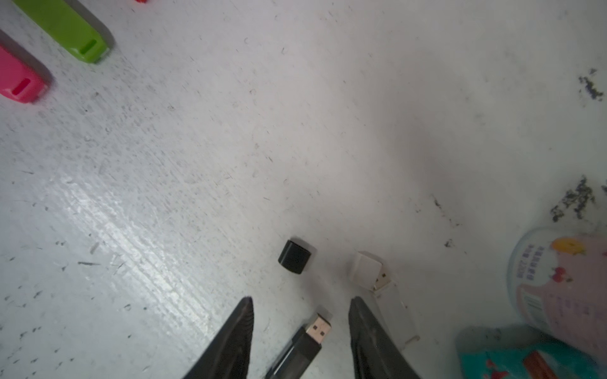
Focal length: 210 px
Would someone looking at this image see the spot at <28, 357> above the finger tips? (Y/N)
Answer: N
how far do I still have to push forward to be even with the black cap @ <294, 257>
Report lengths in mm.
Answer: 38 millimeters
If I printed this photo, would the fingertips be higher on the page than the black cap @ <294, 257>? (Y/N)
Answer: N
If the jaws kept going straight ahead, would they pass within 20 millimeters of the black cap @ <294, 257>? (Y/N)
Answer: Y
